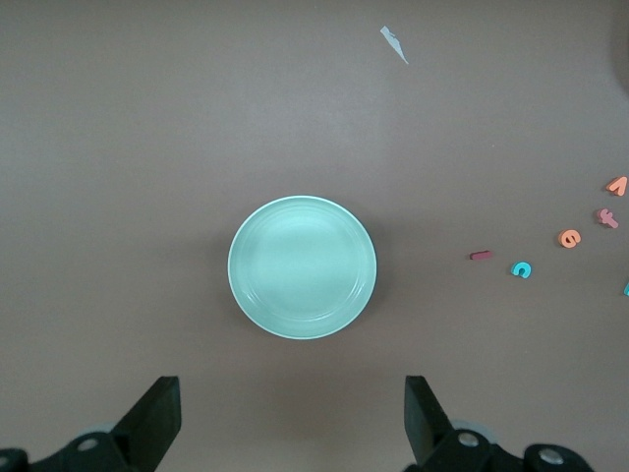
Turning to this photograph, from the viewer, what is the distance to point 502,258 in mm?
536

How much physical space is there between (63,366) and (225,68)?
1.579ft

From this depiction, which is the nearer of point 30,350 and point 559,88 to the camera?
point 559,88

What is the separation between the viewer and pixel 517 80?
49.2cm

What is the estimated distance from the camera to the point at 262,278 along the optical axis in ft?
1.725

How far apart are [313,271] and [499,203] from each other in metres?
0.274

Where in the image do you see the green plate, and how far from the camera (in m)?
[302, 267], 0.526 m

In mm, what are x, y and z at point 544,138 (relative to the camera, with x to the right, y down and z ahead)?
(305, -137, 507)

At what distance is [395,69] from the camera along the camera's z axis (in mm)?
487

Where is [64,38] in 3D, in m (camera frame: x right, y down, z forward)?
(-0.316, -0.251, 0.471)

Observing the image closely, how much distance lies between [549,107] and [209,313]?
0.540 m

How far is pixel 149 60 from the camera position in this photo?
47.8cm

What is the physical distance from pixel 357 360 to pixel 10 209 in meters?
0.522

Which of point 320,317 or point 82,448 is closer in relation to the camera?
point 82,448

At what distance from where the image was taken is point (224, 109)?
1.612ft

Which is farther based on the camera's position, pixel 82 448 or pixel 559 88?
pixel 559 88

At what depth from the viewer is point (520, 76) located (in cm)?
49.2

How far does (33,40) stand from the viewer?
471 mm
